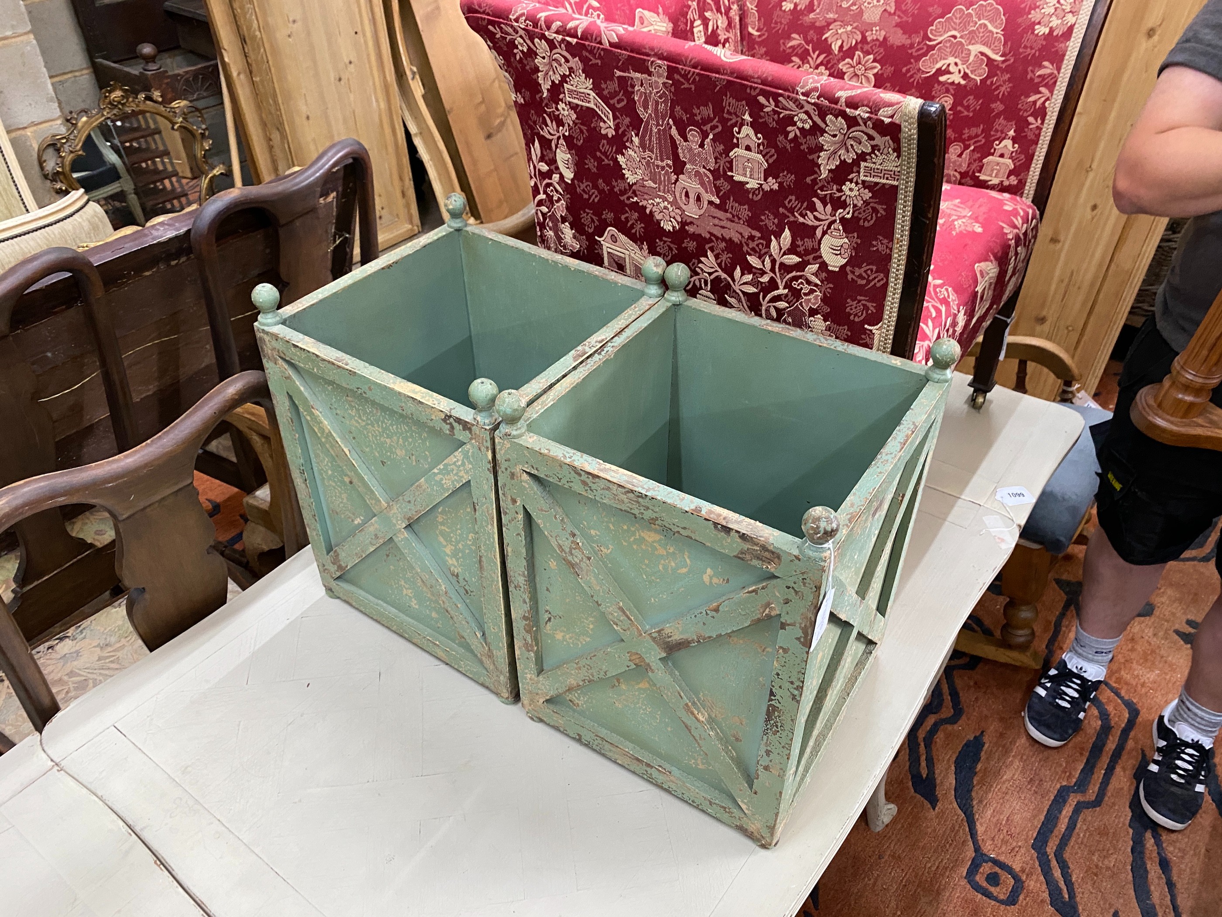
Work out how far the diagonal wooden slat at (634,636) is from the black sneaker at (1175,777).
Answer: 1.18 meters
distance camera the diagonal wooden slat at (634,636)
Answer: 1.32 meters
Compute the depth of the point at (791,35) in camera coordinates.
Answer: 2.12 meters
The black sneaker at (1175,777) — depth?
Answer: 1.97 meters
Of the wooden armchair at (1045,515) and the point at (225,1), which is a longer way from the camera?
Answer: the point at (225,1)
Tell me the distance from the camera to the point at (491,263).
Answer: 1.72 meters
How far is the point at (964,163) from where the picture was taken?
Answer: 2.08 meters
